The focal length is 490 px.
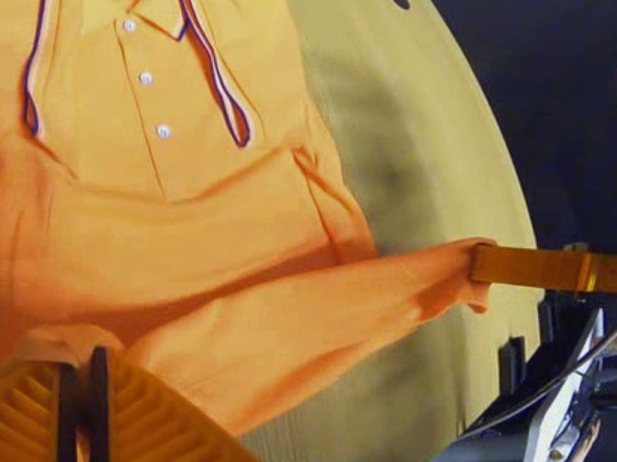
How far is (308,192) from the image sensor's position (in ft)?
1.256

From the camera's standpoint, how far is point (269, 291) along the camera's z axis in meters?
0.286

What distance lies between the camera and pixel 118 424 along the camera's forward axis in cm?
10.0

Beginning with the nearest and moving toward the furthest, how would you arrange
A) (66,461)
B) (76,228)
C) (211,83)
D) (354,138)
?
(66,461) < (76,228) < (211,83) < (354,138)

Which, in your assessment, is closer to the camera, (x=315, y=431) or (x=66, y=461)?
(x=66, y=461)

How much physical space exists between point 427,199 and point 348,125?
14.1cm

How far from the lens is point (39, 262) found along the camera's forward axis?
23.1 cm

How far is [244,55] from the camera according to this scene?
37.3 centimetres

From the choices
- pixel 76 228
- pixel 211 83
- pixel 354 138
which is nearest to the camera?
pixel 76 228

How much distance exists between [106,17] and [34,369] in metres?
0.299

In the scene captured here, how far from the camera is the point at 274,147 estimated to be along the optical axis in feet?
1.212

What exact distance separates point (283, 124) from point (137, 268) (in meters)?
0.184

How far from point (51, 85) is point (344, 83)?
31.8 cm

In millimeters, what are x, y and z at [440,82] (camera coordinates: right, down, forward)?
(210, -221, 649)

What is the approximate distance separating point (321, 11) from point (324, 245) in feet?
1.050

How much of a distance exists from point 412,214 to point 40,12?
412mm

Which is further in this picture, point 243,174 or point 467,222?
point 467,222

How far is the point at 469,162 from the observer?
0.630m

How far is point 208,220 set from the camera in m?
0.315

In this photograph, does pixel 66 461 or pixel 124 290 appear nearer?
pixel 66 461

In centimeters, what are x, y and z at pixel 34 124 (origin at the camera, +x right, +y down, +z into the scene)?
(-16.0, -7.2, 24.1)

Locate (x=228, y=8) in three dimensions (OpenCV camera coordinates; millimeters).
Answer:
(-57, -225, 383)

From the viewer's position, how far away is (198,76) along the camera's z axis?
1.110 ft
